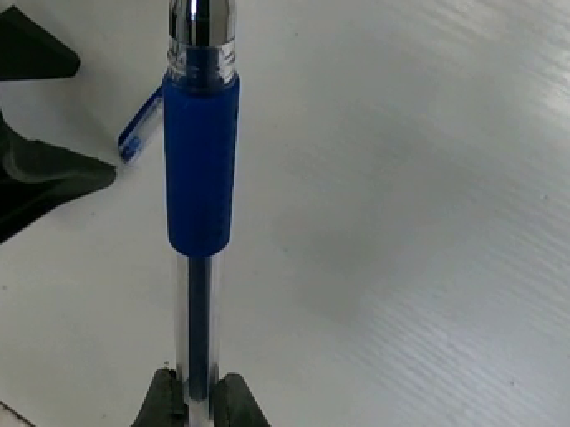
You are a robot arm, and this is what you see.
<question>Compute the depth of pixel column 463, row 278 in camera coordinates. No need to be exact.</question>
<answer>28 cm.</answer>
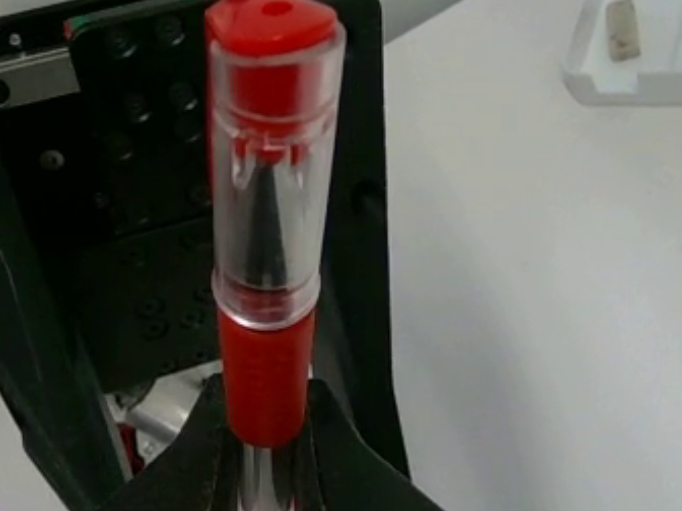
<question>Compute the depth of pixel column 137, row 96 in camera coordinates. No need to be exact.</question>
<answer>16 cm.</answer>
